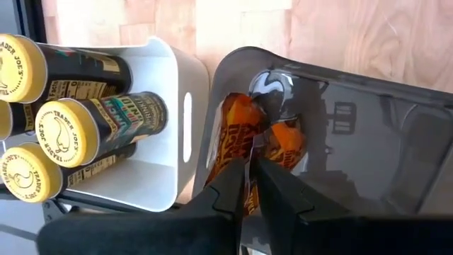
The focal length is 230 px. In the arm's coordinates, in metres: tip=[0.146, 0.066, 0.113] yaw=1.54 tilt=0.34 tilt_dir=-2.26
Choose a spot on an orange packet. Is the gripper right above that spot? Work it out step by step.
Orange packet: pixel (237, 138)
Going straight down, the gripper lands at: (273, 132)
Error right in the image ≈ -0.013 m
Error up in the image ≈ 0.010 m, after correcting for the viewing angle (in raw pixels, the point is below the landing spot)
Image right, in the arm's axes = (cos(yaw), sin(yaw)) = (cos(1.54), sin(1.54)) = (0.031, 1.000)
Image up, in the arm's axes = (-sin(yaw), cos(yaw)) = (-1.000, 0.031)
Move = error right × image right + error up × image up = -0.013 × (0.031, 1.000) + 0.010 × (-1.000, 0.031) = (-0.010, -0.013) m
New position = tip + move = (0.146, 0.066) + (-0.010, -0.013) = (0.136, 0.053) m
Distance to move = √((-0.010)² + (-0.013)²) = 0.016 m
Lined up (within 0.02 m)? 0.016 < 0.02, so yes
